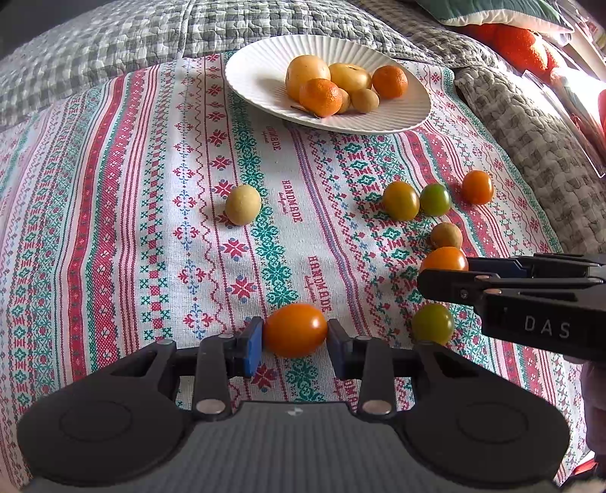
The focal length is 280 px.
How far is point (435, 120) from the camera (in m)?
0.280
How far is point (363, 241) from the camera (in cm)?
20.0
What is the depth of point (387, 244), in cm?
20.2
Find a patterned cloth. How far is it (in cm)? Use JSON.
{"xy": [133, 228], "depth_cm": 18.0}
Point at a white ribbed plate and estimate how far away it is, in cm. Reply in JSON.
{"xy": [258, 76], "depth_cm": 24.5}
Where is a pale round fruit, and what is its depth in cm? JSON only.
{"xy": [243, 205], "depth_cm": 18.5}
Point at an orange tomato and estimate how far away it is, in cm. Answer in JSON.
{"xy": [295, 329], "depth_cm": 14.0}
